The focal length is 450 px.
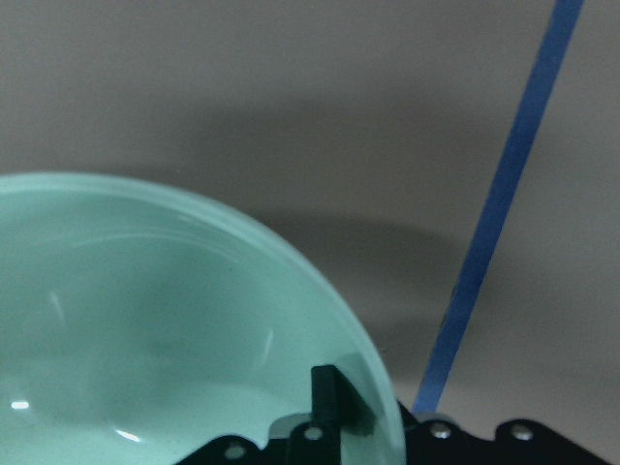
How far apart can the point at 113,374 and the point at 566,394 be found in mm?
181

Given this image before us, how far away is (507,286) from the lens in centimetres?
17.3

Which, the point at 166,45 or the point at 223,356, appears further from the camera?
the point at 223,356

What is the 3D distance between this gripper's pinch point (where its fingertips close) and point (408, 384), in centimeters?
3.2

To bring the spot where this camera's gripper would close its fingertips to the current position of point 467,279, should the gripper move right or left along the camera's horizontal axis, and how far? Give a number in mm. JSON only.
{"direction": "right", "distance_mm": 47}

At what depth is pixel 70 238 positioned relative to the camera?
0.534ft

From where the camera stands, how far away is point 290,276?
0.559ft

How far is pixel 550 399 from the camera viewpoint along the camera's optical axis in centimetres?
18.1

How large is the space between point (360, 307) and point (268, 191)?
5.7cm

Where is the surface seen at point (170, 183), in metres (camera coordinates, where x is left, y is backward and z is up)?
(0.052, -0.164, 0.019)

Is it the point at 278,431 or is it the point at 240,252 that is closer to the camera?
the point at 278,431

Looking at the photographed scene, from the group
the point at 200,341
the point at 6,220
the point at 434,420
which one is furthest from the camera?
the point at 200,341

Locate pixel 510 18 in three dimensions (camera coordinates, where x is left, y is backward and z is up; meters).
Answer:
(-0.069, -0.157, 0.075)

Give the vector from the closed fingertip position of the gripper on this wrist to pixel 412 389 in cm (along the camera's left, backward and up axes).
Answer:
(-2.7, -1.9, -0.5)

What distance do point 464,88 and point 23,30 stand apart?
0.155m

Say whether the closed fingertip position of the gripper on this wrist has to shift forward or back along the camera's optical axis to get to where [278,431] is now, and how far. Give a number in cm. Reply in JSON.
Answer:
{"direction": "back", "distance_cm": 4.1}

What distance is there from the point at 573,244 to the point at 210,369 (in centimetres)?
14.9

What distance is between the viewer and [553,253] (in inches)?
6.73

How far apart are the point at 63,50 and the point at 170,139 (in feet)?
0.151

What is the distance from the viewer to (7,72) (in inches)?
6.12

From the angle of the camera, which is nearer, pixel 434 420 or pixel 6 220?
pixel 434 420

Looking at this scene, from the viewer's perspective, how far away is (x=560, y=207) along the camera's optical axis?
0.168 metres

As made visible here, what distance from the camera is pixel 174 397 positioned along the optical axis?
181 millimetres

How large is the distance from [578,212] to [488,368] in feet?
0.227

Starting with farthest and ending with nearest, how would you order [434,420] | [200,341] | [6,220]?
[200,341] → [6,220] → [434,420]

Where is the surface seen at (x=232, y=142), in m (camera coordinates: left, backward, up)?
(0.029, -0.162, 0.033)

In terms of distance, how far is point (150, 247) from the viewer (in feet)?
0.551
